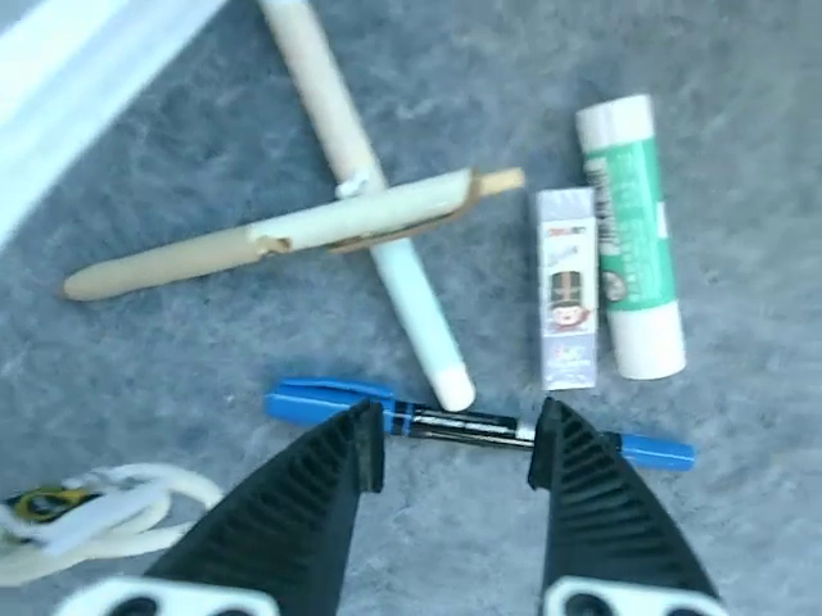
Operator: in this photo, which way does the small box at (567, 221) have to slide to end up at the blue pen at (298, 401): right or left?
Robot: Left.
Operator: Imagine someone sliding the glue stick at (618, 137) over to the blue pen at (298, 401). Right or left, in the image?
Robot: Left.
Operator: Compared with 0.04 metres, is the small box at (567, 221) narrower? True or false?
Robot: True.
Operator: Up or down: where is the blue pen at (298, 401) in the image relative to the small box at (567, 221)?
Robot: Down.
